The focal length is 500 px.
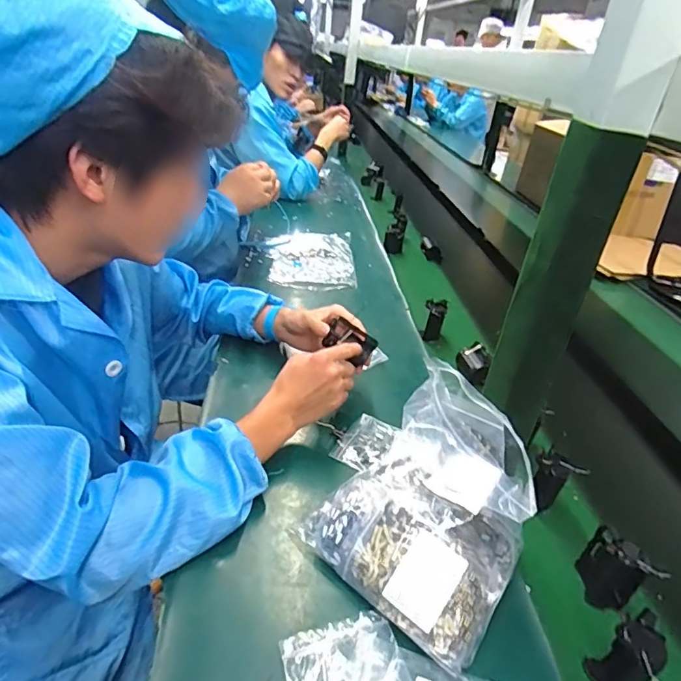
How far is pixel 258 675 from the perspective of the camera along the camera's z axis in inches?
16.04

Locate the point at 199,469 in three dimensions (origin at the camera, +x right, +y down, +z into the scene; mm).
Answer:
(-145, 133, 512)

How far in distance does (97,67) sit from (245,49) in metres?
0.595

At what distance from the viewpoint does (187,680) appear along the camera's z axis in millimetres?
399

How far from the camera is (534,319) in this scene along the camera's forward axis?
16.97 inches

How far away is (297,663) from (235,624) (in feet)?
0.217

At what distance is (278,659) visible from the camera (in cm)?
41.8

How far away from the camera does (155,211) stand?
1.692 ft

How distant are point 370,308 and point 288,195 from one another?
2.412 feet

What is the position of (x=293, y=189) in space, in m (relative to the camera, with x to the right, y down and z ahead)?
(-0.148, -0.476, 1.562)

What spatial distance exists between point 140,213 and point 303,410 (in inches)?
11.29

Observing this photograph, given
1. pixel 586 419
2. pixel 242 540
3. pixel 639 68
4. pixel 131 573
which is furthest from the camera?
pixel 586 419

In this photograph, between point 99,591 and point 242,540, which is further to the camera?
point 242,540

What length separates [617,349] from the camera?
3.817 ft

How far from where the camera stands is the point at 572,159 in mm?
376

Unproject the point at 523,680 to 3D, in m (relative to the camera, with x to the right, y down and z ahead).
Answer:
(0.155, 0.288, 0.422)

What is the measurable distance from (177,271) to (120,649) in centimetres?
57.4

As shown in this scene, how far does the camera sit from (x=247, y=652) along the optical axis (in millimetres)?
422

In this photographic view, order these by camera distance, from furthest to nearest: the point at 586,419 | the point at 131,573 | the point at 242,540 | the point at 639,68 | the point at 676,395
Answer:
the point at 676,395, the point at 586,419, the point at 242,540, the point at 131,573, the point at 639,68

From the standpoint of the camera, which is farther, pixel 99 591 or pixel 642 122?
pixel 99 591

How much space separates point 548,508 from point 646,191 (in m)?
1.418

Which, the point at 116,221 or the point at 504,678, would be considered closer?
the point at 504,678

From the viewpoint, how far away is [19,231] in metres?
0.477
